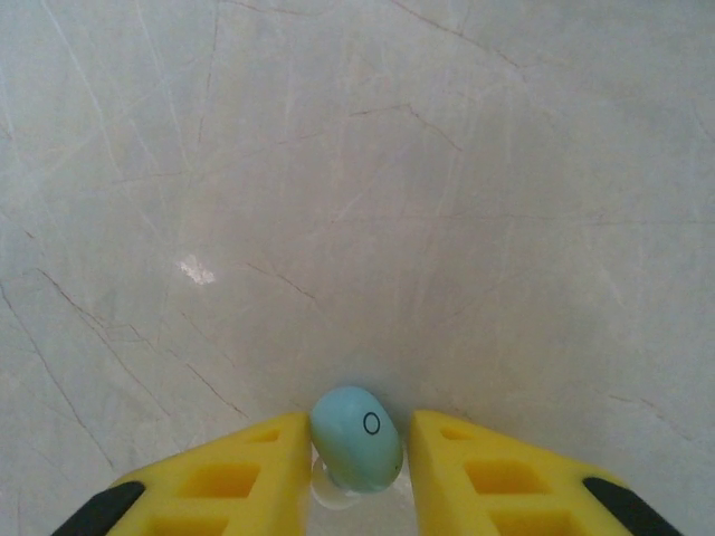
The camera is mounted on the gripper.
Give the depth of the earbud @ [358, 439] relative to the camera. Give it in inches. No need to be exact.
Looks like 3 in.
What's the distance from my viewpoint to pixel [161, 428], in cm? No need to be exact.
Somewhere near 11 cm.
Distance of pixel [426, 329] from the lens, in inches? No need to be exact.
About 3 in from the camera.
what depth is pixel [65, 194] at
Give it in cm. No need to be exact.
It's about 10 cm away.
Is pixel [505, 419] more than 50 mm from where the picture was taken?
yes
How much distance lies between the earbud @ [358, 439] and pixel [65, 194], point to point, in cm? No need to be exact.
Around 9 cm, point to point.
